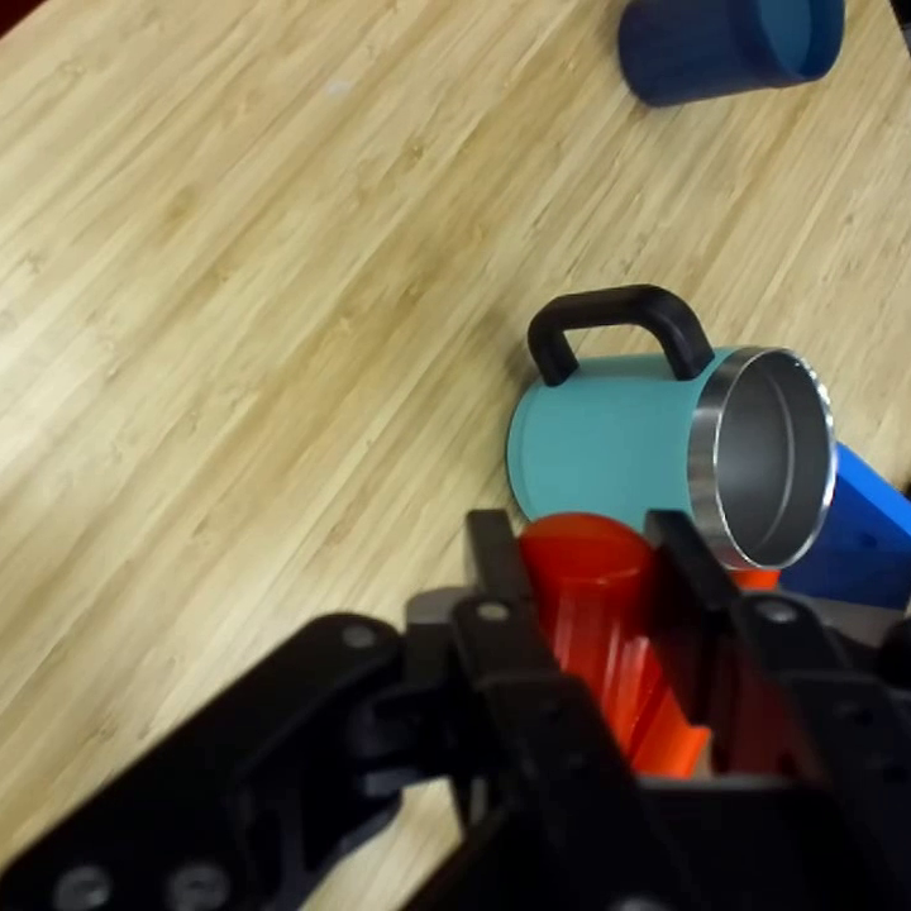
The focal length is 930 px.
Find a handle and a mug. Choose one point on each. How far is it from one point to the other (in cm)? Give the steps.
Handle: at (639, 305), depth ≈ 36.9 cm
Mug: at (685, 428), depth ≈ 37.2 cm
Difference in the image plane ≈ 5.2 cm
Depth difference = 37.2 − 36.9 = 0.3 cm
Distance = √(difference in the image plane² + depth difference²) = √(5.2² + 0.3²) = 5.2 cm
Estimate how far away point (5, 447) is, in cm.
30.6
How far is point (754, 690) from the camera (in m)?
0.116
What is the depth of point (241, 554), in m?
0.359
